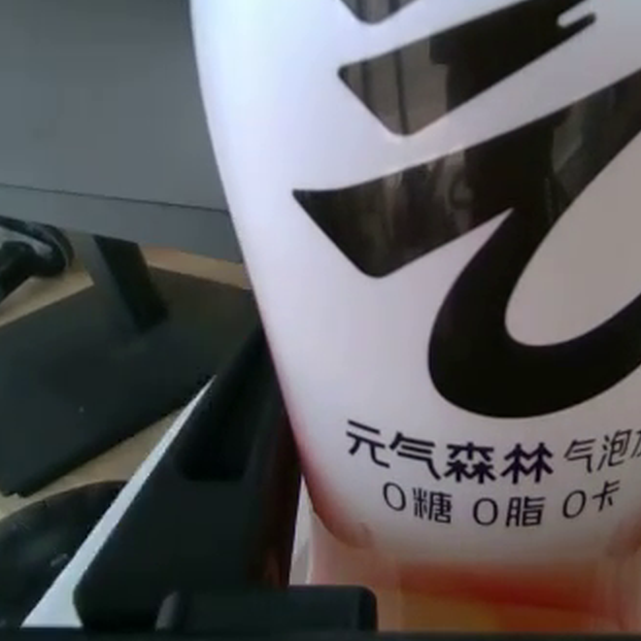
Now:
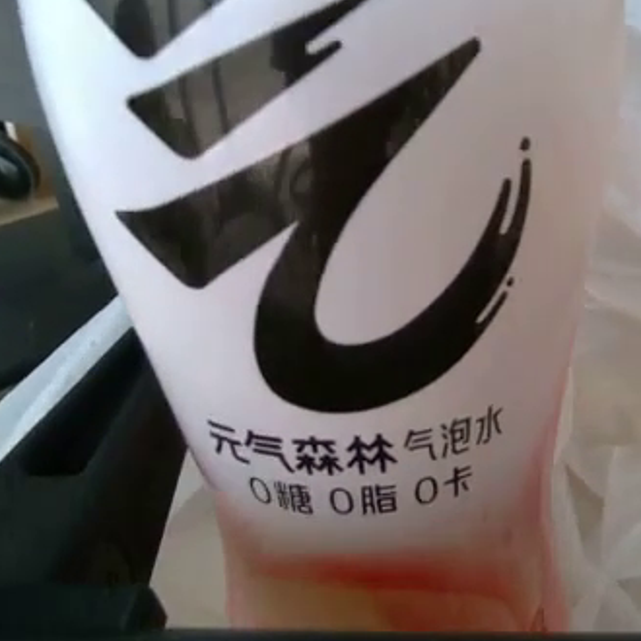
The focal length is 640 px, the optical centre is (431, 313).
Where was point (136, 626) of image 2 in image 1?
on the gripper
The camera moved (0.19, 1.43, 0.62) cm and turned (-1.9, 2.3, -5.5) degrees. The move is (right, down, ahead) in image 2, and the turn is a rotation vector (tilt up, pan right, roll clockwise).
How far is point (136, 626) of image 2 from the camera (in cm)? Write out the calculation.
In image 1: it moves with the camera, so can't triangulate
Depth by eye ≈ 6.0 cm
